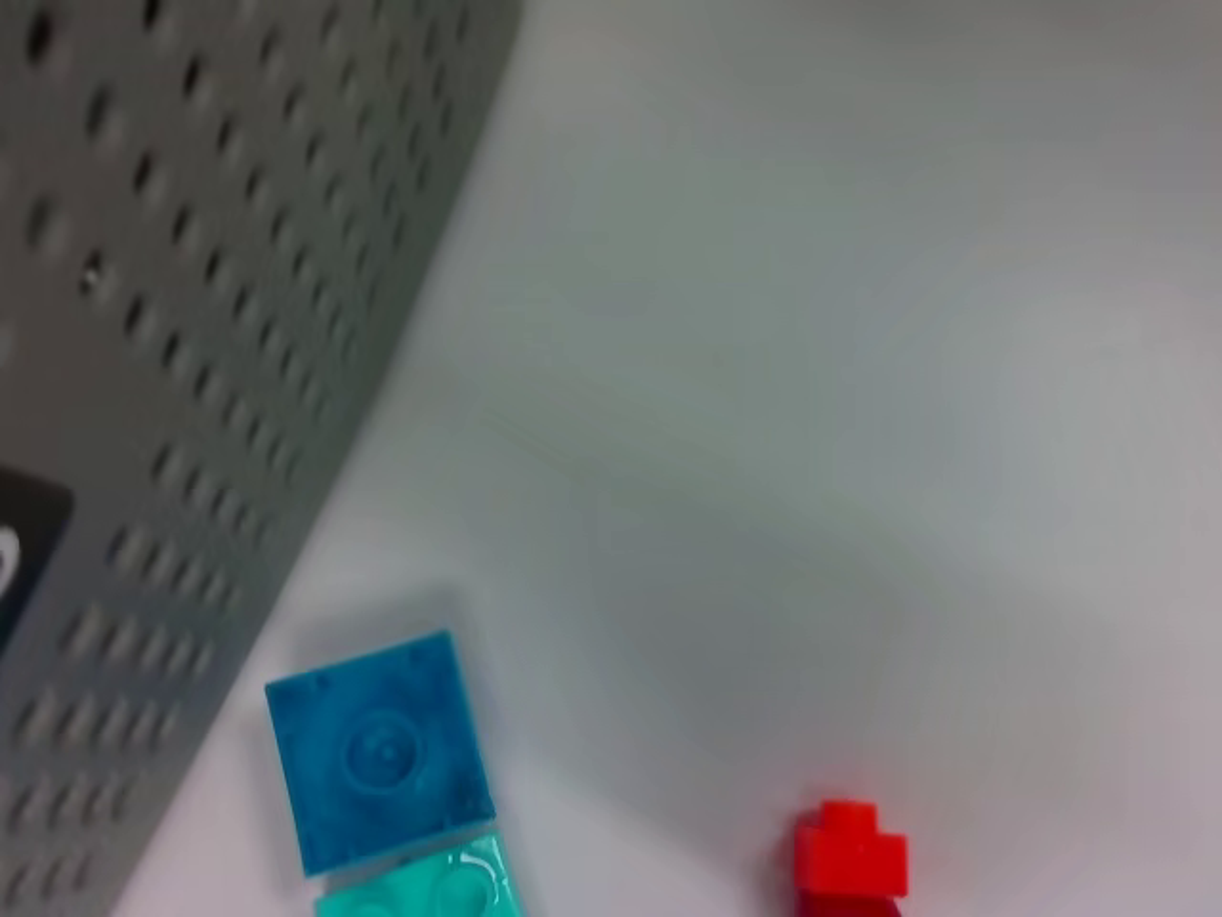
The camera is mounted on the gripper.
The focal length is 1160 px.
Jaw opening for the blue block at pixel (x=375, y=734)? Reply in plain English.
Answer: About 1.2 inches.
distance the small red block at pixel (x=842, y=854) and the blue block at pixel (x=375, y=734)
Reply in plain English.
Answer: 3.1 inches
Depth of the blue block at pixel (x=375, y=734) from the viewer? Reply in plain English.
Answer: Maybe 7.7 inches.
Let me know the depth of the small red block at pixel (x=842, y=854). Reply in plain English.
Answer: I'd say 7.5 inches.
